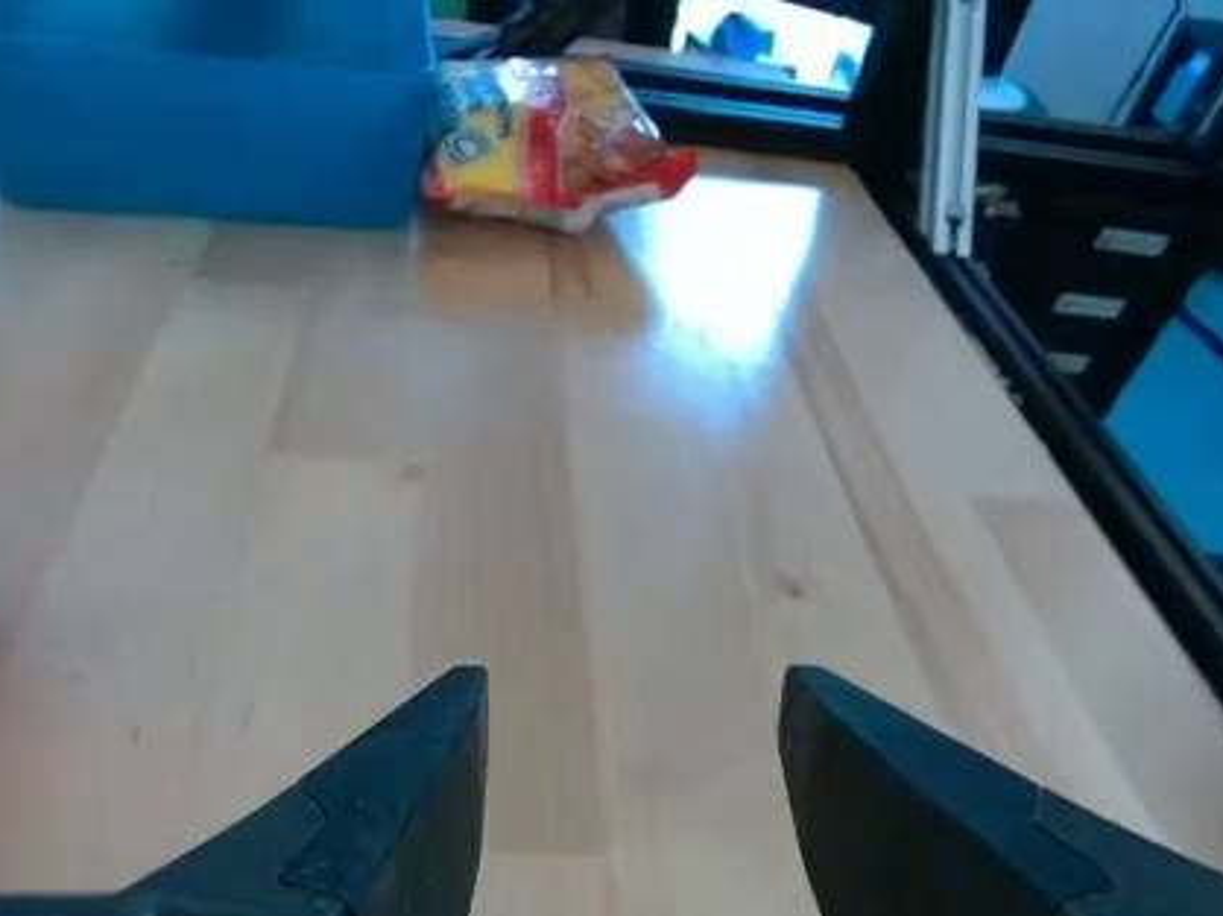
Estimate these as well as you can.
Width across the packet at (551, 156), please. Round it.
Somewhere near 0.11 m.
